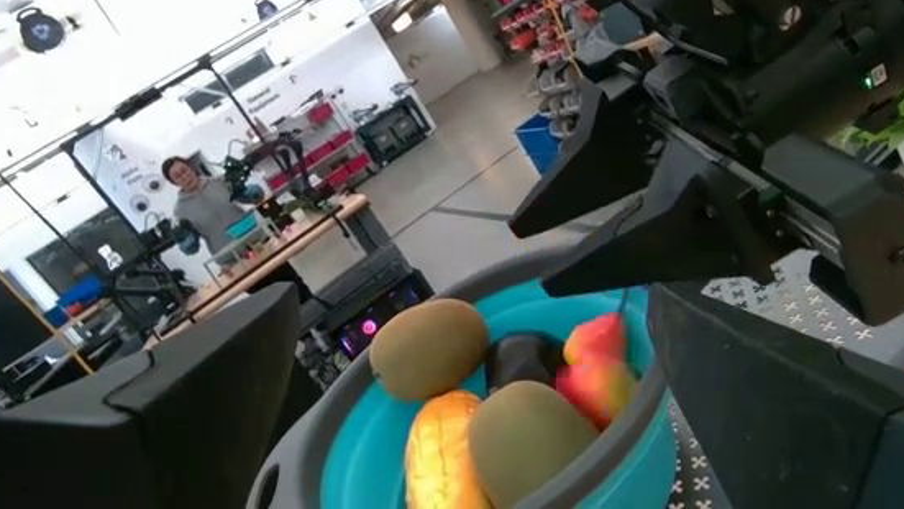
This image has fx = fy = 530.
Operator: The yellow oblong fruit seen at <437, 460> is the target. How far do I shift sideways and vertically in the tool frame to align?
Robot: 0.7 centimeters to the left / 13.5 centimeters down
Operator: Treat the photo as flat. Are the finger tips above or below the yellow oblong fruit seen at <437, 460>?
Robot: above
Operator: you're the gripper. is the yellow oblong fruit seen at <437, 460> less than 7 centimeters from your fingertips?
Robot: no
